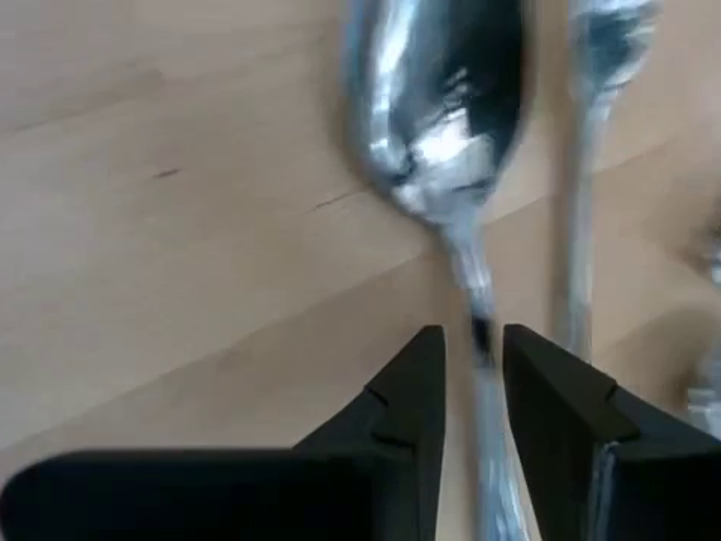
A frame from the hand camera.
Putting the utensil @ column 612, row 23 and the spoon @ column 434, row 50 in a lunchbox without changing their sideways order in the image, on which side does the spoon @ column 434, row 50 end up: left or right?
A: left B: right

A

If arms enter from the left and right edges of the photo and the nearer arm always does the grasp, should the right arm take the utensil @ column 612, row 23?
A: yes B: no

A

